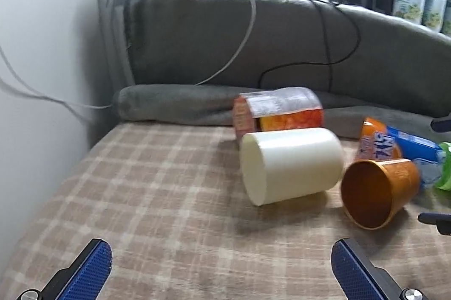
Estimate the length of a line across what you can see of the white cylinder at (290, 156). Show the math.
Physical span ~ 6.5 cm
Edges: (288, 130), (295, 197)
Apparent span = sqrt((295 - 288)**2 + (197 - 130)**2) = 67 px
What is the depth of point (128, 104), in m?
0.387
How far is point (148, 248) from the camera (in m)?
0.221
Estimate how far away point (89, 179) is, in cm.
29.6
